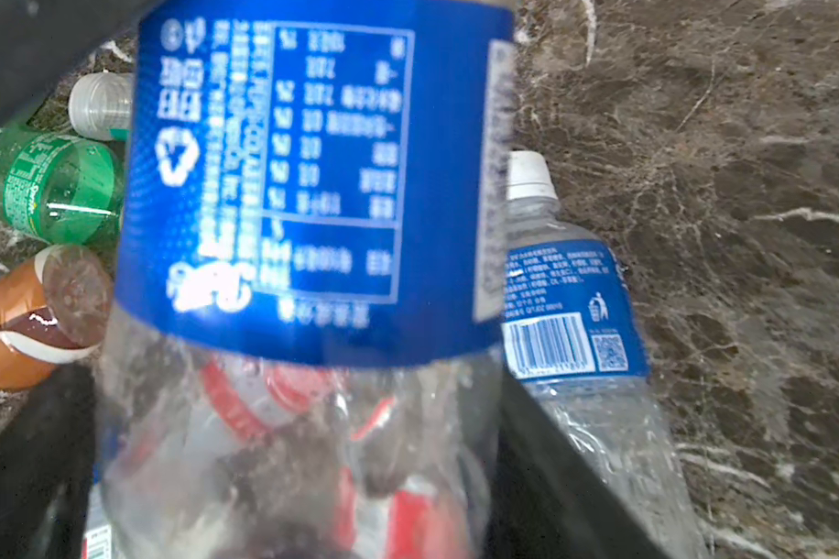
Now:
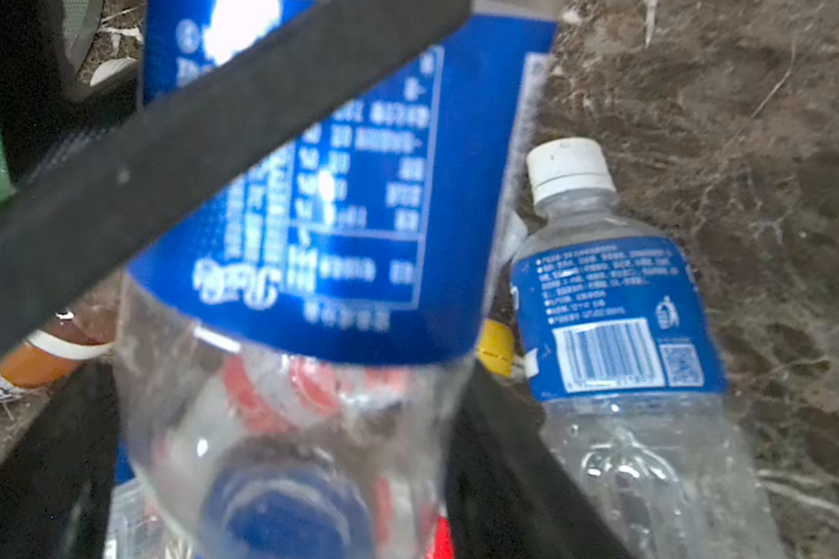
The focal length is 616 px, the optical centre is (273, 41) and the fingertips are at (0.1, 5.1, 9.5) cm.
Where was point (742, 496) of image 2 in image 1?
[659, 465]
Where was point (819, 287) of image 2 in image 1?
[730, 281]
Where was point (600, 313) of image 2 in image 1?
[541, 309]
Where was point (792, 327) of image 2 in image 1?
[708, 317]
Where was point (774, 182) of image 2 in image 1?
[695, 189]
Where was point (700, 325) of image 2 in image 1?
[626, 317]
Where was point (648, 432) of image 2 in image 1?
[582, 413]
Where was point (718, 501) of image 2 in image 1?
[639, 470]
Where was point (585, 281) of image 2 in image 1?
[529, 281]
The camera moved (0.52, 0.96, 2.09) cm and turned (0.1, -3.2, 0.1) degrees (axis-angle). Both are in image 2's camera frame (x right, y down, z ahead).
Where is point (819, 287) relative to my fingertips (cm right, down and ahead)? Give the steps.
Match in image 1: (730, 281)
Lens distortion: small
Corrected for the turn = (730, 281) rotated by (-0.1, 3.2, -0.1) degrees = (787, 292)
Disparity in x = 787 − 819 = -32 px
Pixels from centre = 787 − 273 = 514 px
Depth = (focal length × move right − pixels from centre × move ahead) / disparity = (616 × 0.52 − 514 × 2.09) / (-32) = (320.32 − 1074.26) / (-32) = -753.94 / (-32) = 23.6 cm
Right of the camera ≈ 21.0 cm
Down from the camera ≈ 8.9 cm
Offset = (right, down, depth) − fingertips = (21.0, 8.9, 23.6) − (0.1, 5.1, 9.5) = (20.9, 3.8, 14.1) cm
Is that point where the fingertips would close? no
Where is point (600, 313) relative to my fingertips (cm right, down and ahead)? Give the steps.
Match in image 1: (541, 309)
Lens distortion: small
Corrected for the turn = (541, 309) rotated by (-0.1, 3.2, -0.1) degrees = (584, 317)
Disparity in x = 584 − 600 = -16 px
Pixels from centre = 584 − 273 = 311 px
Depth = (focal length × move right − pixels from centre × move ahead) / disparity = (616 × 0.52 − 311 × 2.09) / (-16) = (320.32 − 649.99) / (-16) = -329.67 / (-16) = 20.6 cm
Right of the camera ≈ 11.0 cm
Down from the camera ≈ 8.5 cm
Offset = (right, down, depth) − fingertips = (11.0, 8.5, 20.6) − (0.1, 5.1, 9.5) = (10.9, 3.4, 11.1) cm
Is that point where the fingertips would close? no
